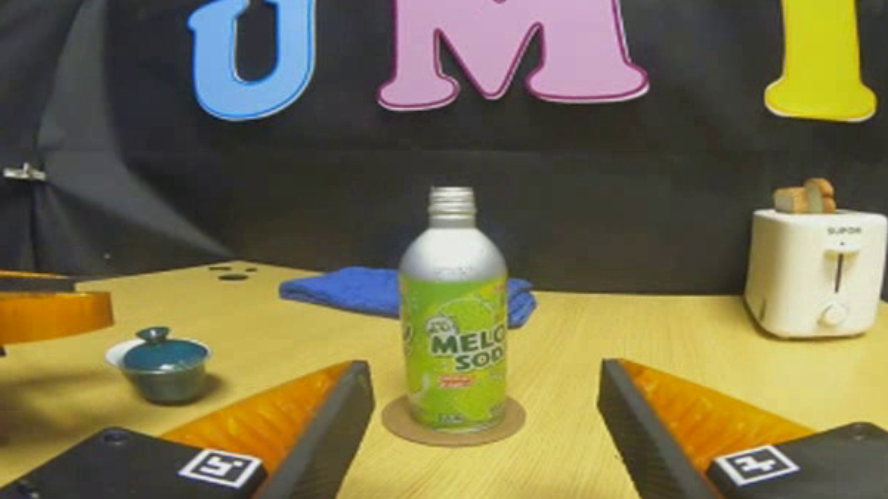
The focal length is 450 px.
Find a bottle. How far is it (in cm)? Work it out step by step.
Location: (452, 272)
Edges: (400, 311), (505, 307)
Size in pixels = √((505 − 400)² + (311 − 307)²) = 105 px
Real size ≈ 6.3 cm
Distance = focal length × real size ÷ size in pixels = 450 × 6.3 ÷ 105 = 27.0 cm
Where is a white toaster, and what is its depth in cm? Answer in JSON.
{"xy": [819, 250], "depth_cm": 35.3}
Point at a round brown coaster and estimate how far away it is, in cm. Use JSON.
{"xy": [399, 424], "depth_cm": 27.0}
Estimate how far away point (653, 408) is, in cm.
10.6
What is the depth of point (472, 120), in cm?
59.8
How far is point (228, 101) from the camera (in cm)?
65.6
